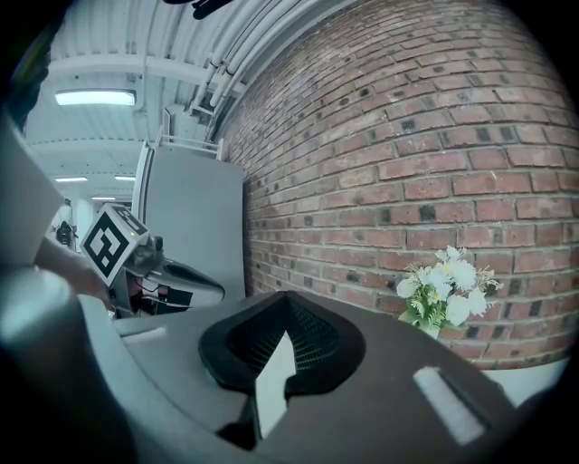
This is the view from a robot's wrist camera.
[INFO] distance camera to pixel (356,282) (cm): 36.8
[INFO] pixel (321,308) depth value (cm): 7.8
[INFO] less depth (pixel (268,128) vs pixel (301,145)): pixel (301,145)
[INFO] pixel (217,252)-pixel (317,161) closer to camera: pixel (317,161)
